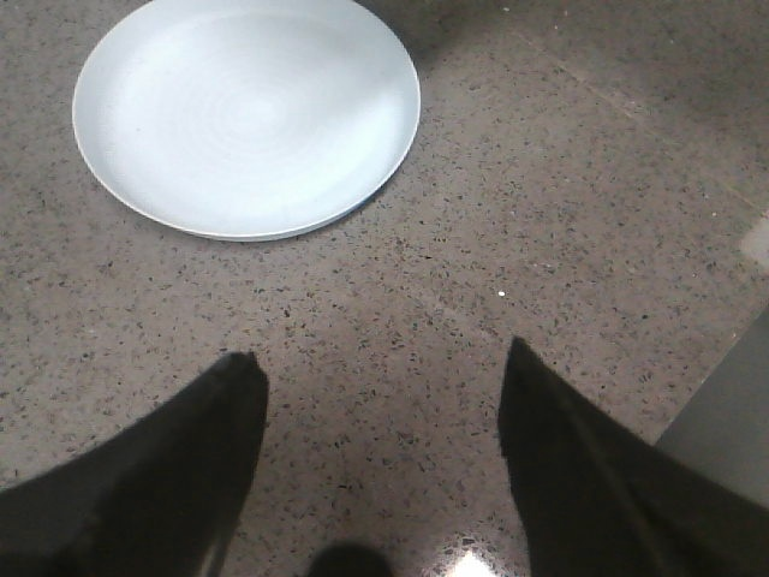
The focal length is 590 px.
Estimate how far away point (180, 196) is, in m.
0.306
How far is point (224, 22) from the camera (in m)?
0.367
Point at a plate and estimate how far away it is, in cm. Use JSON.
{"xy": [236, 119], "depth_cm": 33.5}
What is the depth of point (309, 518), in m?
0.242
